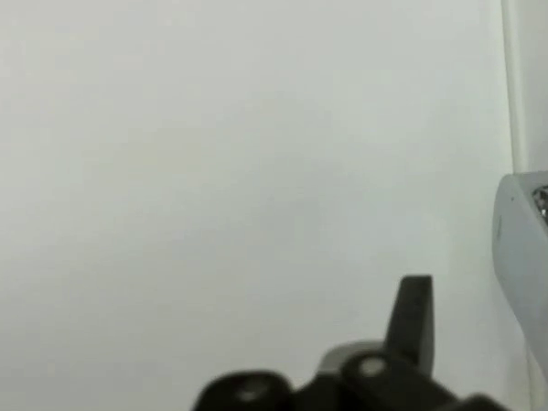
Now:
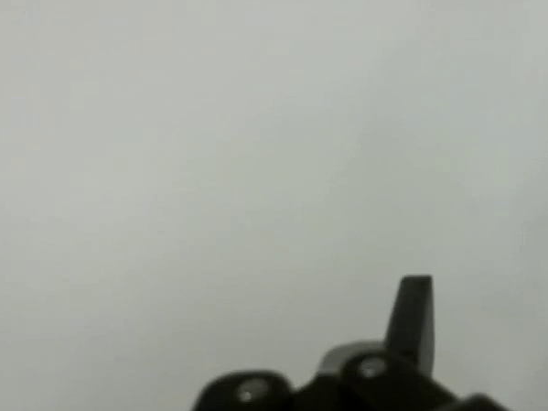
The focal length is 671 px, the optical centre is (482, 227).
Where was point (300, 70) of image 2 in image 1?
[180, 81]
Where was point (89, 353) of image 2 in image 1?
[26, 364]
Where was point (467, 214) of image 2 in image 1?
[352, 191]
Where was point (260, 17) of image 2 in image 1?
[132, 36]
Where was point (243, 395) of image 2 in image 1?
on the gripper
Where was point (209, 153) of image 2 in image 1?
[106, 168]
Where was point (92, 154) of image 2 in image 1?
out of view
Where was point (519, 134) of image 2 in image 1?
[386, 116]
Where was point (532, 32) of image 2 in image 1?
[386, 25]
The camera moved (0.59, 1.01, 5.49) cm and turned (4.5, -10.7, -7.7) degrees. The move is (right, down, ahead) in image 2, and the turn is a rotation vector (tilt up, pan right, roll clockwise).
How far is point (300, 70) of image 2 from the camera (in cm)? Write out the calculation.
Match in image 1: (180, 81)
Lens distortion: small
Without the rotation = (180, 81) rotated by (-4.5, 10.7, 7.7) degrees = (340, 114)
Disparity in y = 114 - 70 = 44 px
Pixels from centre = 114 - 227 = -113 px
Depth = (focal length × move down - pixels from centre × move ahead) / disparity = (671 × 1.01 - (-113) × 5.49) / 44 = (677.71 - (-620.37)) / 44 = 1298.08 / 44 = 29.5 cm
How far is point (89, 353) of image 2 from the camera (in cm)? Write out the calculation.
Match in image 1: (26, 364)
Lens distortion: small
Without the rotation = (26, 364) rotated by (-4.5, 10.7, 7.7) degrees = (169, 353)
Disparity in x = 169 - 89 = 80 px
Pixels from centre = 169 - 482 = -313 px
Depth = (focal length × move right - pixels from centre × move ahead) / disparity = (671 × 0.59 - (-313) × 5.49) / 80 = (395.89 - (-1718.37)) / 80 = 2114.26 / 80 = 26.4 cm
